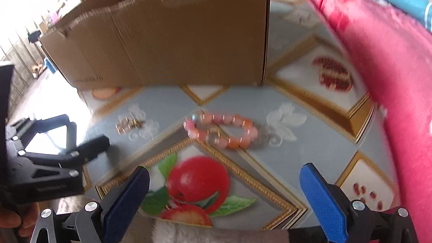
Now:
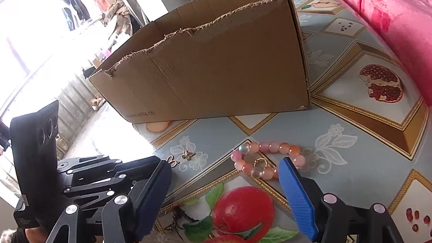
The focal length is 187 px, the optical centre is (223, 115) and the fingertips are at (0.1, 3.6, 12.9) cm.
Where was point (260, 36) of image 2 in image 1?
[231, 12]
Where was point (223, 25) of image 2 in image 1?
out of view
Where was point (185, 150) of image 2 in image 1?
[134, 118]
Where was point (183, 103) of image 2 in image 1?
[136, 69]
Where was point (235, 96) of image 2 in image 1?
[191, 67]
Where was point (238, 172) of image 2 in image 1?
[190, 141]
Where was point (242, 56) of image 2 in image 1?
[208, 28]
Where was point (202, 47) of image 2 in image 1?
[170, 14]
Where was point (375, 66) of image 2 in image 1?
[328, 57]
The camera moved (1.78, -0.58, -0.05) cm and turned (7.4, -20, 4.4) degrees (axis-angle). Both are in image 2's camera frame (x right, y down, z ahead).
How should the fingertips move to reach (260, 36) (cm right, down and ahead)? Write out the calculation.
Match in image 1: (231, 12)
Lens distortion: too large to triangulate
Depth ≈ 12.8 cm
Right of the camera ≈ 2.7 cm
Down from the camera ≈ -5.9 cm
Offset = (right, down, depth) - fingertips = (2.7, -5.9, 12.8) - (0.1, 3.6, 12.9) = (2.6, -9.5, -0.1) cm
Between the fingers? no
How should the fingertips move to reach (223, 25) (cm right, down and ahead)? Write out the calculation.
Match in image 1: out of view, so can't triangulate
Depth ≈ 12.8 cm
Right of the camera ≈ 0.0 cm
Down from the camera ≈ -6.8 cm
Offset = (right, down, depth) - fingertips = (0.0, -6.8, 12.8) - (0.1, 3.6, 12.9) = (-0.1, -10.4, -0.1) cm
Between the fingers? no
